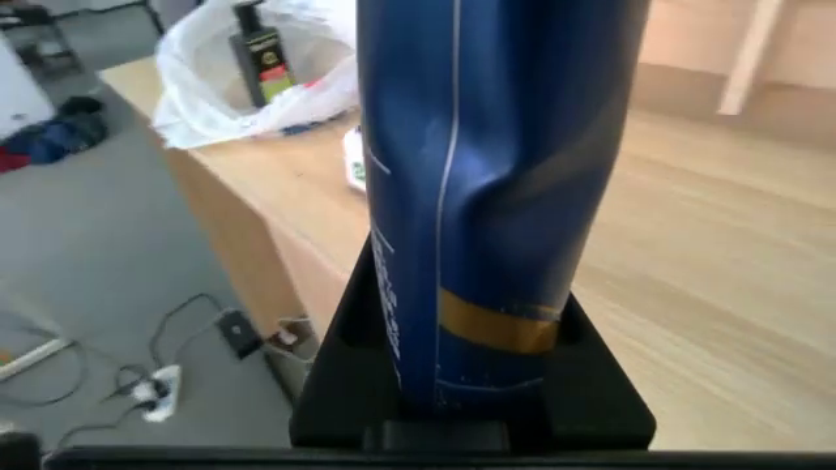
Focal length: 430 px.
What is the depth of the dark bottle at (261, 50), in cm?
58.9
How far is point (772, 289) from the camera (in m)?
0.270
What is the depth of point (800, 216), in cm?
31.0
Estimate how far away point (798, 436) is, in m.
0.211
